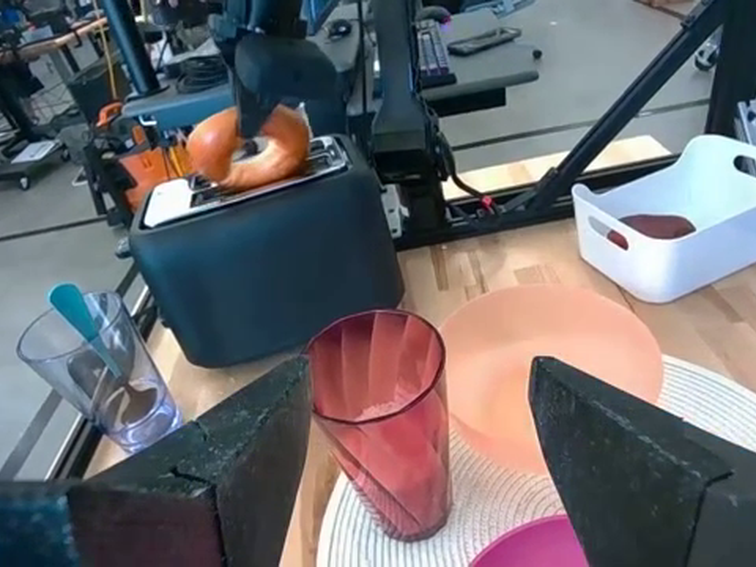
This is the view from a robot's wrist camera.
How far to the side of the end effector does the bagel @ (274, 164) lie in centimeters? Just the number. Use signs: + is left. 10.5
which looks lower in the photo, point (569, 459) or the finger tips point (569, 459)
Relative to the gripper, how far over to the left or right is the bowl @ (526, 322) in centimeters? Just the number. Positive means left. -12.6
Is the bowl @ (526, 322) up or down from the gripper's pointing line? down
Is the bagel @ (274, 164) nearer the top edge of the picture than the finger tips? yes
